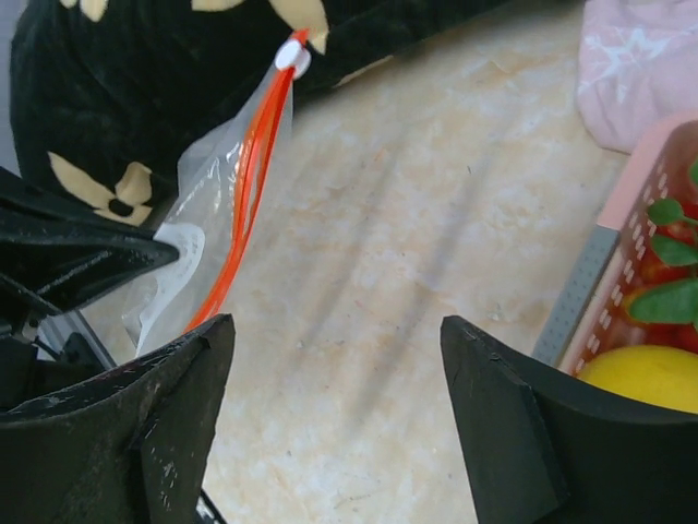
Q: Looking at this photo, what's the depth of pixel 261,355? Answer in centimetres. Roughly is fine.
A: 40 centimetres.
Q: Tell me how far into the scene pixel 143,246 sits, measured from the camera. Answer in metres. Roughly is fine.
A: 0.25 metres.
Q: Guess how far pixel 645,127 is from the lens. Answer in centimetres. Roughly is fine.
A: 26 centimetres.
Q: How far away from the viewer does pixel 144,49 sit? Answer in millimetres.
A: 404 millimetres.
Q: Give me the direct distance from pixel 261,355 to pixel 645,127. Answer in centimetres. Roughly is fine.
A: 35 centimetres.
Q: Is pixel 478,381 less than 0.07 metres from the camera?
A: Nope.
